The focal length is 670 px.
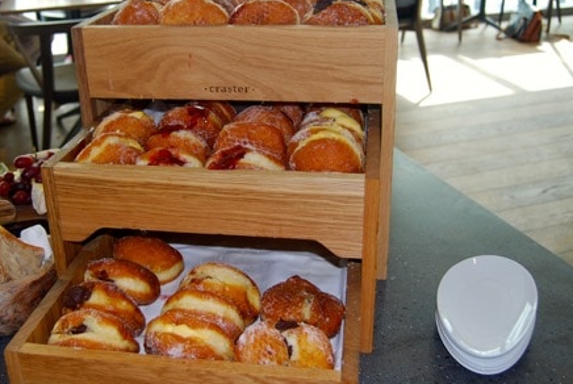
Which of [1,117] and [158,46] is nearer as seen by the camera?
[158,46]

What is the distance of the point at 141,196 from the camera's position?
0.81 metres

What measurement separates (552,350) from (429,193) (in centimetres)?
49

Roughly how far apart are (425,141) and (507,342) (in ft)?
9.88

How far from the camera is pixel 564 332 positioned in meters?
0.93

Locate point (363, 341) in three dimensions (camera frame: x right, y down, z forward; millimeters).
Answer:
(97, 190, 870)

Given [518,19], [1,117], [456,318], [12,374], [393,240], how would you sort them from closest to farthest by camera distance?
[12,374] → [456,318] → [393,240] → [1,117] → [518,19]

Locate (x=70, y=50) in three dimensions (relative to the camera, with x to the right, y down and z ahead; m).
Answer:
(-1.48, -0.96, 4.43)

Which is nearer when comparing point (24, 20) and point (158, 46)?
point (158, 46)

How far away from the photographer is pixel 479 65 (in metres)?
5.34

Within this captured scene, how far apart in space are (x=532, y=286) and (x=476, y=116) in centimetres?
342

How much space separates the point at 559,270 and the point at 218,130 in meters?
0.57

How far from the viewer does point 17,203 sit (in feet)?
3.72

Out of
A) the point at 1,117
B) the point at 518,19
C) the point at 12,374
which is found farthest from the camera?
the point at 518,19

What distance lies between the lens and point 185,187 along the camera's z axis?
80 centimetres

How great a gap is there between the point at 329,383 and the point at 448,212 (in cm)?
65

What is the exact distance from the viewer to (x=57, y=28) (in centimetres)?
294

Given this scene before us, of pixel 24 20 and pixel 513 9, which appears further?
pixel 513 9

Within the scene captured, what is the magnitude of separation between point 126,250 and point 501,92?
413cm

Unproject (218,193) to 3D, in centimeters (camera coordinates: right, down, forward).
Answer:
(-8, 0, 79)

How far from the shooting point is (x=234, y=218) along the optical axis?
0.80 m

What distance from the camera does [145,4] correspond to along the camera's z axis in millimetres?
989

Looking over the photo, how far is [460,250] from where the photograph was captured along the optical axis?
1.13m
